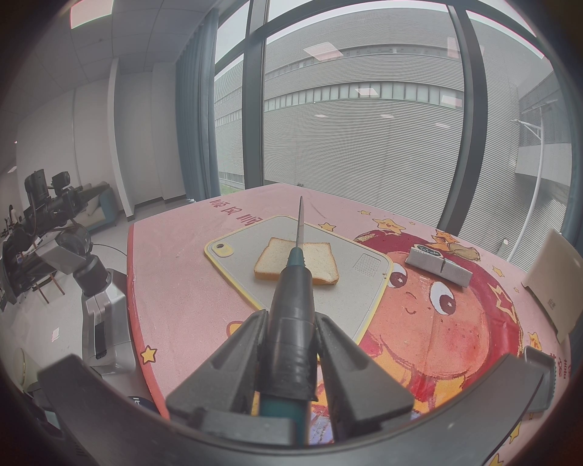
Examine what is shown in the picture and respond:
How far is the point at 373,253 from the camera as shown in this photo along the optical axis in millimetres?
246

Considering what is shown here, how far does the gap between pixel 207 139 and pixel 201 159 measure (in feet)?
0.839

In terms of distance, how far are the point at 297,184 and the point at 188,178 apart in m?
2.025

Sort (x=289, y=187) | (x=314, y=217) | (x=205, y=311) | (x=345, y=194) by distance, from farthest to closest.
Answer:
(x=345, y=194), (x=289, y=187), (x=314, y=217), (x=205, y=311)

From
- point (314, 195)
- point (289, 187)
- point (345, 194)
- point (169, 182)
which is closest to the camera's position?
point (314, 195)

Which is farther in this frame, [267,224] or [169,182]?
[169,182]

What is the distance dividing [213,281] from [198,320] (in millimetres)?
58

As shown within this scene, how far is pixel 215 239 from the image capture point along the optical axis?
266mm

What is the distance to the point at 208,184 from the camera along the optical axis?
170.4 centimetres

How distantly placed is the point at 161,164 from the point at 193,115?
1.584 m

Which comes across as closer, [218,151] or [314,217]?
[314,217]

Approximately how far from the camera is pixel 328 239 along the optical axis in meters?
0.283

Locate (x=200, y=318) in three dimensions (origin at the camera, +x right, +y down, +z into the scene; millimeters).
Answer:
(-96, 91, 141)

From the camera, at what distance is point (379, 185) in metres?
0.803

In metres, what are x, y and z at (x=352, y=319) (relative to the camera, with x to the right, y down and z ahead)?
(0.064, 0.090, 0.145)

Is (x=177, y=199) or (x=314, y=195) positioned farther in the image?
(x=177, y=199)

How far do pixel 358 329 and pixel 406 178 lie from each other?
0.860m

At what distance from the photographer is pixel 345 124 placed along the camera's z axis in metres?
0.792

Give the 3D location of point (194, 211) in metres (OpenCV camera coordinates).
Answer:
(-0.264, -0.058, 0.390)

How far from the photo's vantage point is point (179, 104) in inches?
67.78

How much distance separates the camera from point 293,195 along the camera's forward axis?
20.82 inches

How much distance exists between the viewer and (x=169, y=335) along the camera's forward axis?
0.116 meters

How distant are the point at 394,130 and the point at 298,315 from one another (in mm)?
960
